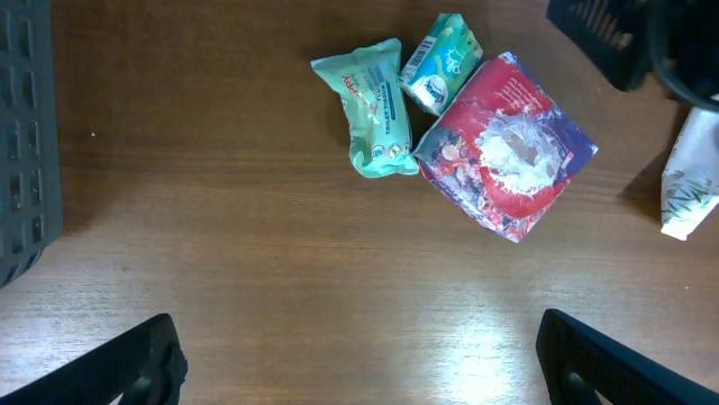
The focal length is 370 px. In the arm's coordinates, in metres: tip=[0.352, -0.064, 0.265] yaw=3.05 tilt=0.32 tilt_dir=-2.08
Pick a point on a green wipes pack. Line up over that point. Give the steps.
Green wipes pack: pixel (361, 73)
Going straight down, the gripper lands at: (322, 193)
Gap right in the picture ≈ 0.032 m
Gap up in the picture ≈ 0.107 m
Picture right, in the arm's axes = (cos(yaw), sin(yaw)) = (cos(3.05), sin(3.05)) = (-0.996, 0.091)
Picture up, in the arm's axes = (-sin(yaw), cos(yaw)) = (-0.091, -0.996)
Move = gap right × picture right + gap up × picture up = 0.032 × (-0.996, 0.091) + 0.107 × (-0.091, -0.996) = (-0.042, -0.104) m
Target = tip + move = (0.352, -0.064) + (-0.042, -0.104) = (0.310, -0.168) m
Length of the move = √((-0.042)² + (-0.104)²) = 0.112 m
Lined up to begin with (within 0.02 m)? 0.112 ≥ 0.02, so no
